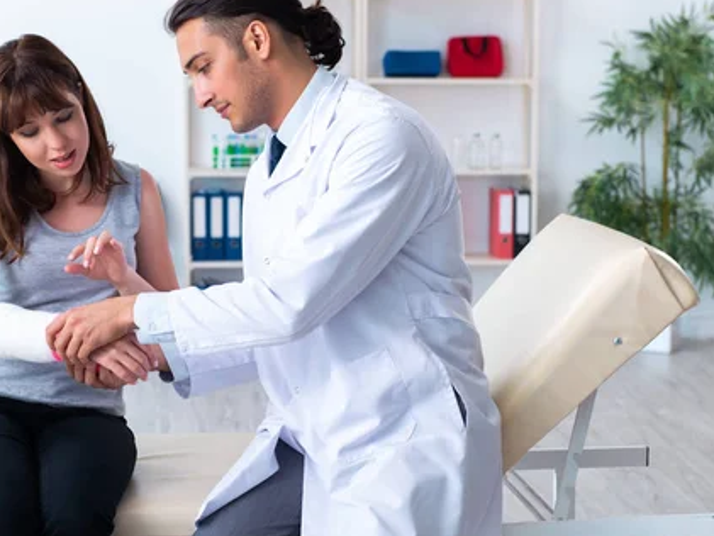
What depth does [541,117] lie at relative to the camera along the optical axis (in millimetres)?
5459

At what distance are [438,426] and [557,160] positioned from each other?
382 centimetres

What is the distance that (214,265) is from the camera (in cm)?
513

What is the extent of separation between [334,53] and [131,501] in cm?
71

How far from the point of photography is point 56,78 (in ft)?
7.20

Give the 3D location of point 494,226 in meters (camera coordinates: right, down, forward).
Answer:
(0.54, -0.16, 5.34)

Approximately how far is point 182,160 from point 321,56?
11.1 ft

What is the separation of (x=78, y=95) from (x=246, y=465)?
0.72 metres

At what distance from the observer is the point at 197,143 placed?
5373 millimetres

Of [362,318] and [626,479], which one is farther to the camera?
[626,479]

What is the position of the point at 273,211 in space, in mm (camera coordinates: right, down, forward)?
(-117, -80, 1920)

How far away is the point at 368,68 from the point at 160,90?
817 mm

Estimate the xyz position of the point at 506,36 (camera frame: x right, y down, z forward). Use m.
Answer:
(0.59, -0.91, 5.40)

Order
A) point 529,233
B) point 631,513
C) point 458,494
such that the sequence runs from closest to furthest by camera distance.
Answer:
1. point 458,494
2. point 631,513
3. point 529,233

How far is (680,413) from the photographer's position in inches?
166

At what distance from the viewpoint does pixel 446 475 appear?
5.78ft

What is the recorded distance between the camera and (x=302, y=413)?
1853 mm

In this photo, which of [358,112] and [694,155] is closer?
[358,112]

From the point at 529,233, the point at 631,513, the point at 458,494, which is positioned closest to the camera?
the point at 458,494

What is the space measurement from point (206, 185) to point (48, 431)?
3.39 metres

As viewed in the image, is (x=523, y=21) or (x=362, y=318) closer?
(x=362, y=318)

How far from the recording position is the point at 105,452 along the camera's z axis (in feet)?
6.63

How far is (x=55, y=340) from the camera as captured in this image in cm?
191
